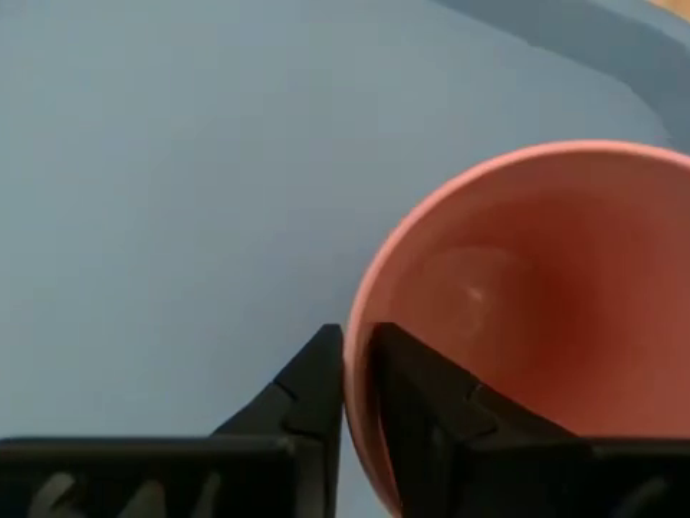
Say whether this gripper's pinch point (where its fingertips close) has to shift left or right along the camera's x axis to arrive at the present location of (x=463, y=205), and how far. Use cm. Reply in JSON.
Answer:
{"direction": "right", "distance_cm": 2.4}

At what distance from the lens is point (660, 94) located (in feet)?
0.68

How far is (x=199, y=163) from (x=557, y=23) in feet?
0.54

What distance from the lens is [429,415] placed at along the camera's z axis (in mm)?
69

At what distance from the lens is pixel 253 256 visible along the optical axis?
188 millimetres

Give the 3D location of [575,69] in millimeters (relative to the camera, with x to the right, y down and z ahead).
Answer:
(100, -83, 210)

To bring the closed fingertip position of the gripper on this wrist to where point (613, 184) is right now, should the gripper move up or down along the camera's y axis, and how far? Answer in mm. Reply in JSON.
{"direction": "up", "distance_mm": 35}

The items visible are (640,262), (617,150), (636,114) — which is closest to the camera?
(617,150)

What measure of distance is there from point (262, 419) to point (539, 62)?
0.676 ft

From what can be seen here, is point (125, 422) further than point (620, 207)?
Yes

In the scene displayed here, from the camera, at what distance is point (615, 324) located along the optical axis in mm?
133

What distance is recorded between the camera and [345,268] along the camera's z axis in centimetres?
19.0

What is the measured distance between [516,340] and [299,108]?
0.410 feet

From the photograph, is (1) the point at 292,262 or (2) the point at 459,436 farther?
(1) the point at 292,262

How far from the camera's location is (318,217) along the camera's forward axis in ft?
0.63

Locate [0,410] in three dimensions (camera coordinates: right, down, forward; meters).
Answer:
(-0.135, 0.059, 0.171)

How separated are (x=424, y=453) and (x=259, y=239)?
0.429 feet

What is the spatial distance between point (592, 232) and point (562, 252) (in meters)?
0.01

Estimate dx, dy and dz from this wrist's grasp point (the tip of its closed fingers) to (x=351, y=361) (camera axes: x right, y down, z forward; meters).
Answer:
(-0.002, 0.000, -0.023)

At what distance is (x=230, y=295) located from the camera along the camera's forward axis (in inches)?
7.27

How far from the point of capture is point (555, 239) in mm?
135

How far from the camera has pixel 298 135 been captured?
0.644 feet

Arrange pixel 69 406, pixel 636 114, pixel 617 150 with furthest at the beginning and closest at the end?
1. pixel 636 114
2. pixel 69 406
3. pixel 617 150

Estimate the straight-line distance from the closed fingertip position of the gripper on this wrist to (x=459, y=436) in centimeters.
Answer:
5.0

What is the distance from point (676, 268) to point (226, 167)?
155 mm

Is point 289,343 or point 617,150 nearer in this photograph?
point 617,150

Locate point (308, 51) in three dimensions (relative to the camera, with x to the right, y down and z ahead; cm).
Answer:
(-1.6, -9.0, 20.1)
